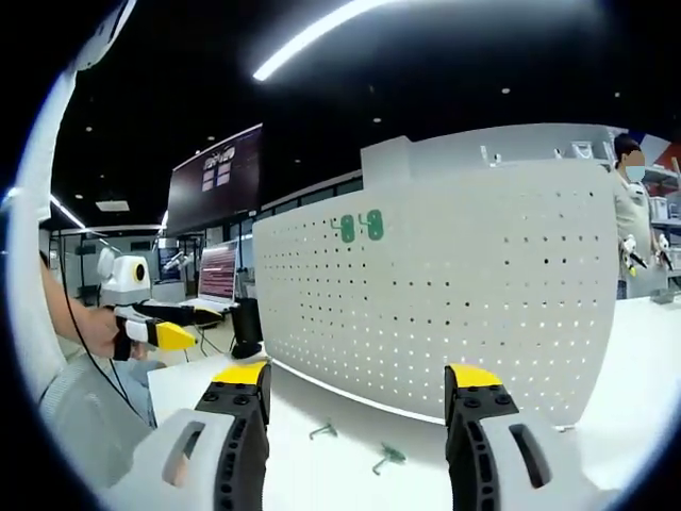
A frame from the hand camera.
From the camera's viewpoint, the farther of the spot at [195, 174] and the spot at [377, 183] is the spot at [377, 183].
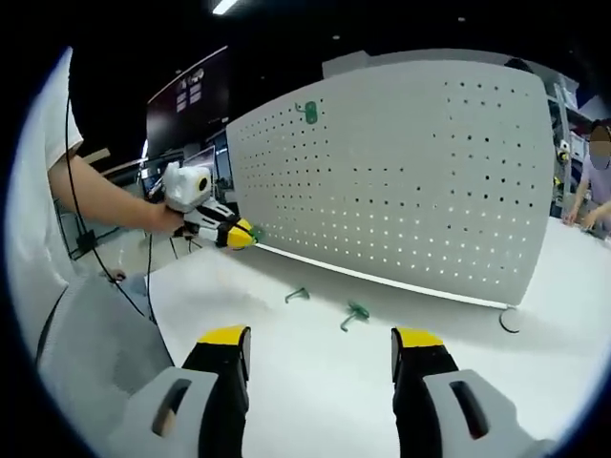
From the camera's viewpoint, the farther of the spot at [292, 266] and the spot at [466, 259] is the spot at [292, 266].
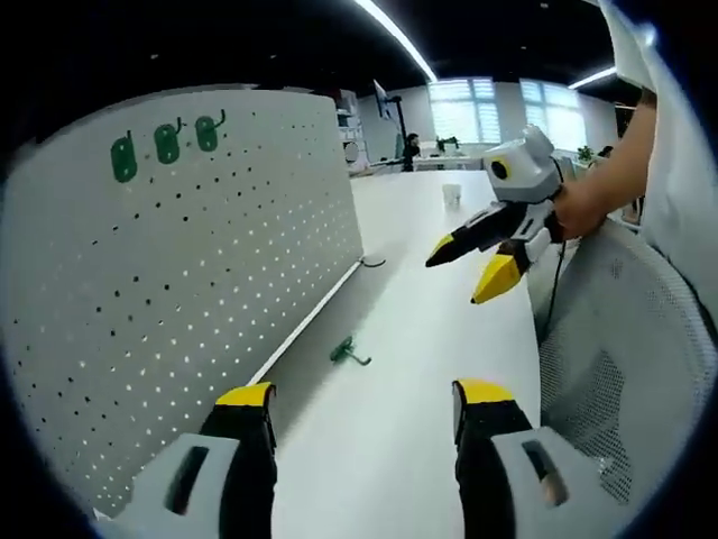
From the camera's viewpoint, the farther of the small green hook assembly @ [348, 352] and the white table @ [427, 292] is the white table.
